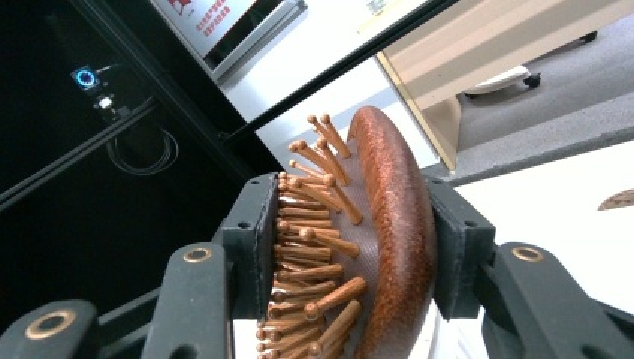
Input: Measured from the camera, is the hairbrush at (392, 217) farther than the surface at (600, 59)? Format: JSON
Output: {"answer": false}
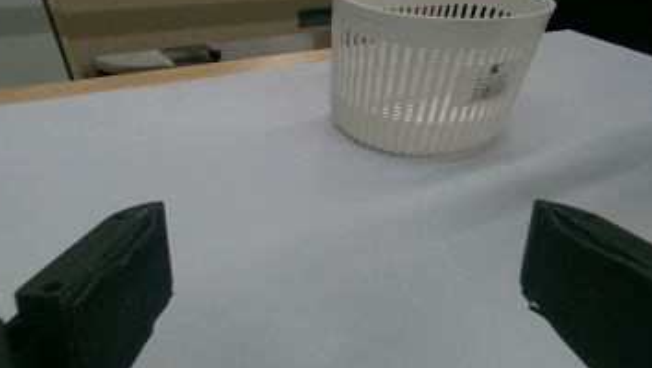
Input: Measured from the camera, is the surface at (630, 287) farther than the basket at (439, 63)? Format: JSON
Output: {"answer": false}
